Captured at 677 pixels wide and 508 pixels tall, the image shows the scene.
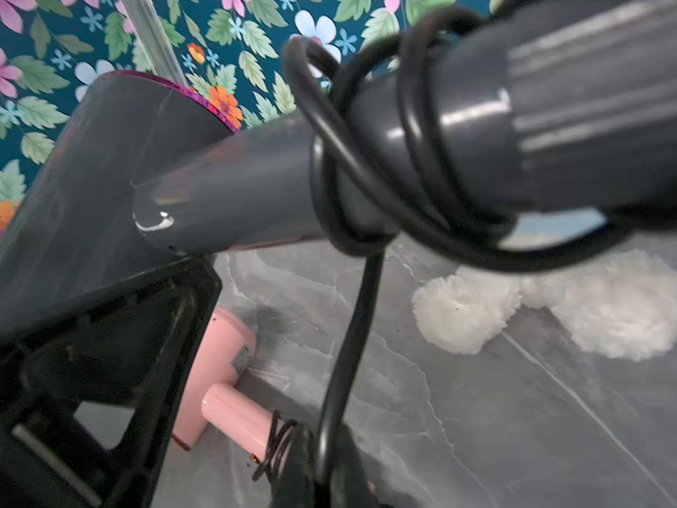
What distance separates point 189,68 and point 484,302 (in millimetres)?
695

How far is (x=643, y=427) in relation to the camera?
316 millimetres

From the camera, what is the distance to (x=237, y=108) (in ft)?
2.334

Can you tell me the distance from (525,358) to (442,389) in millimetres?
82

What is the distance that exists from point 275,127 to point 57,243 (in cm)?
8.6

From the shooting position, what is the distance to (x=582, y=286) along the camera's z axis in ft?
0.910

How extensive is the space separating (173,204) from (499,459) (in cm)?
32.1

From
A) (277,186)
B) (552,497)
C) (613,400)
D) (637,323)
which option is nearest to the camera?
(277,186)

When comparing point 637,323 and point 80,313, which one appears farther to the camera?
point 637,323

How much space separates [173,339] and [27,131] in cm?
66.2

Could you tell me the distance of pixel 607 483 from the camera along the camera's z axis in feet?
0.974

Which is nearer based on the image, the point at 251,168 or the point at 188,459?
the point at 251,168

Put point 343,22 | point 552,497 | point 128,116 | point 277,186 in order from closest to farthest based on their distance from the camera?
point 277,186
point 128,116
point 552,497
point 343,22

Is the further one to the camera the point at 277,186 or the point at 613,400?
the point at 613,400

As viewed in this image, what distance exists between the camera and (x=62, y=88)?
58.3cm

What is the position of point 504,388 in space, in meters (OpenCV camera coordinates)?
(0.147, 0.112, 0.352)

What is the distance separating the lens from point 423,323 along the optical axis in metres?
0.339

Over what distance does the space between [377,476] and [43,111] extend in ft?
2.297

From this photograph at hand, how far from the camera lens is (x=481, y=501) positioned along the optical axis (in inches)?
11.84

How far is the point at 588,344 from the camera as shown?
0.281 m

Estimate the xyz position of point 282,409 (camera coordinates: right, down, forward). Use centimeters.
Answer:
(-5.7, 14.4, 37.4)

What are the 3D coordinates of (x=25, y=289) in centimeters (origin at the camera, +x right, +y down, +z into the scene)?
(-9.8, 1.0, 10.8)

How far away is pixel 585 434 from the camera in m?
0.320
